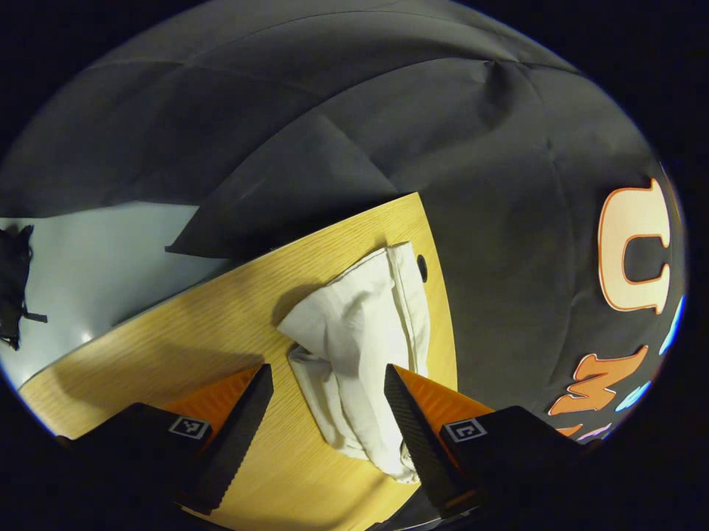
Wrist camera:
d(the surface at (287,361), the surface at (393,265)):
6.9 inches
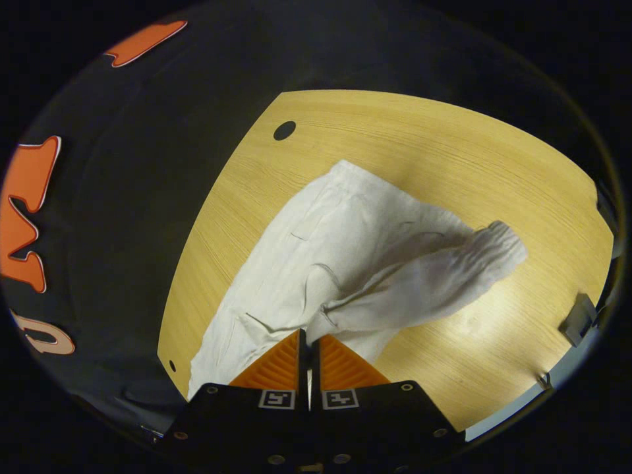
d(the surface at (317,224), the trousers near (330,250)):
1.7 inches
